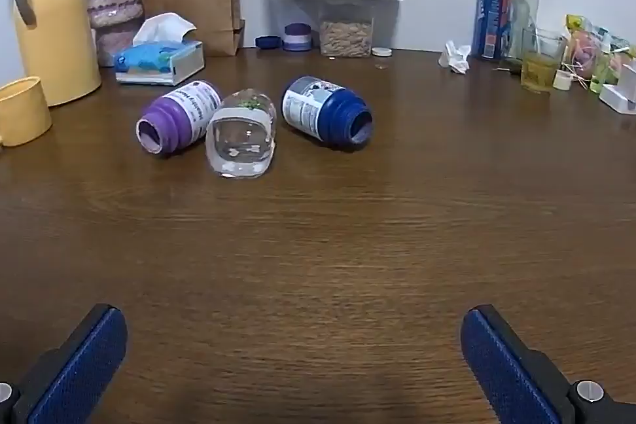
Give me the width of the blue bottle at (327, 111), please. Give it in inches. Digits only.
2.4
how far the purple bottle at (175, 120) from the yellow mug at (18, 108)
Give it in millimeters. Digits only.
266
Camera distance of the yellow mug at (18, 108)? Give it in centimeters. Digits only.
45.9
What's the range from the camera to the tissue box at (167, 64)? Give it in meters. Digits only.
0.604
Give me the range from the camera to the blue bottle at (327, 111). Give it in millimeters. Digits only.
402
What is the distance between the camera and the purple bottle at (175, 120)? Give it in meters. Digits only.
0.411
